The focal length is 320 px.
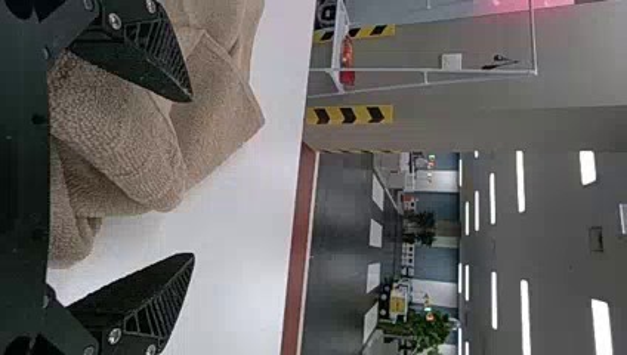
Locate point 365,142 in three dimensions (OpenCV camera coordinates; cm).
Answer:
(39.5, -27.7, 266.9)

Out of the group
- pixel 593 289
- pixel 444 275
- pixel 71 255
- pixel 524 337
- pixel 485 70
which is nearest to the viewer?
pixel 71 255

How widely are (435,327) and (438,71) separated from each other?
26.672 ft

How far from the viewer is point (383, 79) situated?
221.4cm

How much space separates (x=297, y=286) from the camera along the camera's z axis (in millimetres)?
2792

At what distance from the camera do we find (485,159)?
9.010 m

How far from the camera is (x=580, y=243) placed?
3607 mm

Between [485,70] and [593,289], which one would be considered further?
[593,289]

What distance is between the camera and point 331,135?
101.69 inches

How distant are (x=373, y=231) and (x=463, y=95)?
205.80 inches

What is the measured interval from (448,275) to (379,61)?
12698 millimetres

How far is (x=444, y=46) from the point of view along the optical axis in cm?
211.9

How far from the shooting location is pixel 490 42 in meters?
2.028

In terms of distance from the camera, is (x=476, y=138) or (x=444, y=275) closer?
(x=476, y=138)

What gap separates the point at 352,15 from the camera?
2.547m

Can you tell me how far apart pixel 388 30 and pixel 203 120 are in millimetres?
2318

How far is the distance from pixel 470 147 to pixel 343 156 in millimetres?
1964

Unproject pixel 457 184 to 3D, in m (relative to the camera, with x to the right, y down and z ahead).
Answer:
(5.754, 0.332, 13.232)

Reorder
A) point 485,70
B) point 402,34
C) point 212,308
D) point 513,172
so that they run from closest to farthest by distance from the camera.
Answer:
point 212,308
point 485,70
point 402,34
point 513,172

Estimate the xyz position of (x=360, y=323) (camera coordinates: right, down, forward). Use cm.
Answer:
(73.6, 260.0, 565.3)

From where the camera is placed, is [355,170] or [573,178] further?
[355,170]

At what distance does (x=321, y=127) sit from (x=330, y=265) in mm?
1959

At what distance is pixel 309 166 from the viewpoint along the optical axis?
9.848 feet
